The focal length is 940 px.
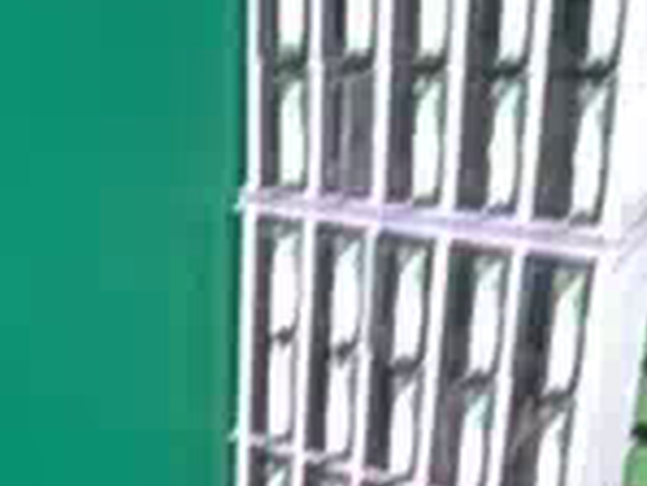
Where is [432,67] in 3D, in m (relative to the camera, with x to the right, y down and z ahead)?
(0.055, -0.095, 0.539)

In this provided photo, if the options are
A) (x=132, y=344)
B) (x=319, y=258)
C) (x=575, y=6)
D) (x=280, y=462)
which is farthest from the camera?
(x=280, y=462)

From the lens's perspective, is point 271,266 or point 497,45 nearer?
point 497,45

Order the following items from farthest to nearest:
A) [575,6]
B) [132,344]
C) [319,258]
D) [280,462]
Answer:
[280,462] > [319,258] > [132,344] > [575,6]

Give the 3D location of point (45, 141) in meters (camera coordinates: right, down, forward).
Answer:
(-0.137, -0.051, 0.452)

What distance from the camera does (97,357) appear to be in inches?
19.95

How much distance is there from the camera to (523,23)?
0.51 meters

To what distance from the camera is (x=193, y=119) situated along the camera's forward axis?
22.10 inches

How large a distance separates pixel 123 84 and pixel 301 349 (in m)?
0.21

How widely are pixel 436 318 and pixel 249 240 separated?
0.429ft

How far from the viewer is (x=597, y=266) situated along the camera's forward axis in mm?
516

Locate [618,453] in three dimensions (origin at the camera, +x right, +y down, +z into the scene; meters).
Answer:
(0.187, 0.138, 0.656)

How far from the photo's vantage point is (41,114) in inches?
17.58

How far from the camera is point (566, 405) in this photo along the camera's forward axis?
53.3 centimetres

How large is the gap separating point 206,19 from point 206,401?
243 mm

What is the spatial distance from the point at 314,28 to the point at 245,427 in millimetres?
265

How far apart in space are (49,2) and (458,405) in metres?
0.32

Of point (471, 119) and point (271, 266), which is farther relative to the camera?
point (271, 266)

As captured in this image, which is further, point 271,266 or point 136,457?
point 271,266

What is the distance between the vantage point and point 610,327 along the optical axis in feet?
1.82

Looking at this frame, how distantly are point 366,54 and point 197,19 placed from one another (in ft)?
0.33

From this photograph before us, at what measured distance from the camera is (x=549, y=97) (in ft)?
1.69

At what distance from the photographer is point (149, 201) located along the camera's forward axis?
534 mm
